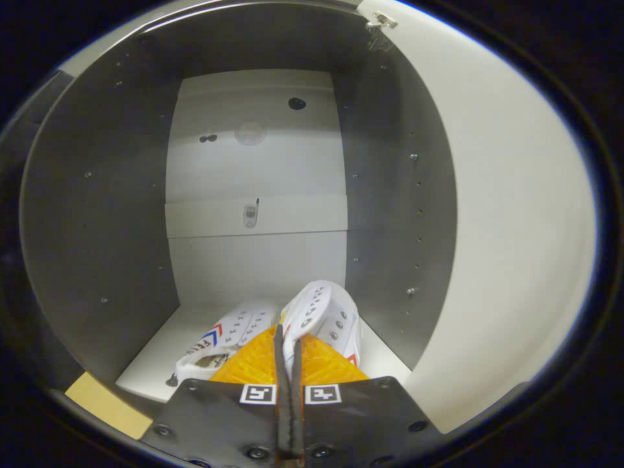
Operator: What's the distance to pixel (368, 275) from the camera position? Reply in plain English.
Robot: Roughly 297 millimeters from the viewpoint.
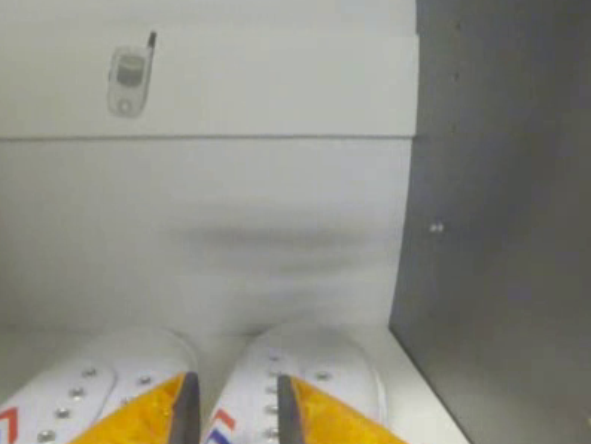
Operator: What's the distance to pixel (398, 315) from the camera position? Reply in plain English.
Robot: Roughly 318 millimeters from the viewpoint.
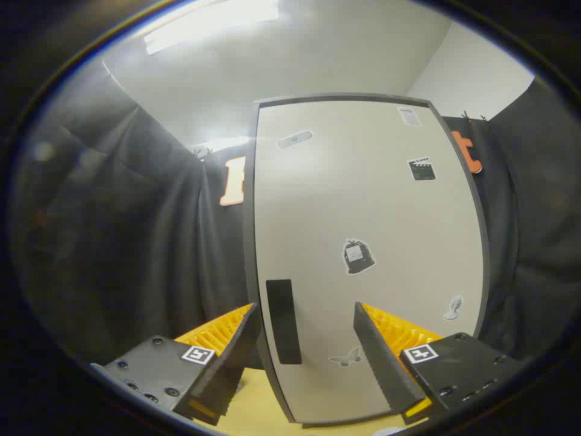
Operator: What's the distance to pixel (201, 184) from the camera position? Reply in plain English.
Robot: Roughly 931 millimeters from the viewpoint.
